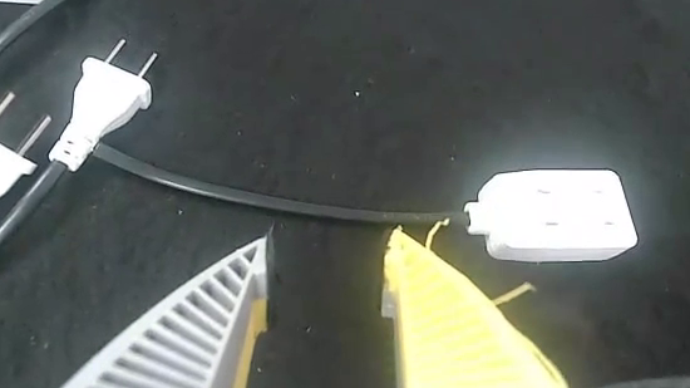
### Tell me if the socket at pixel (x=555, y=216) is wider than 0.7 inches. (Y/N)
Y

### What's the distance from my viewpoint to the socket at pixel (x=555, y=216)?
About 0.20 metres

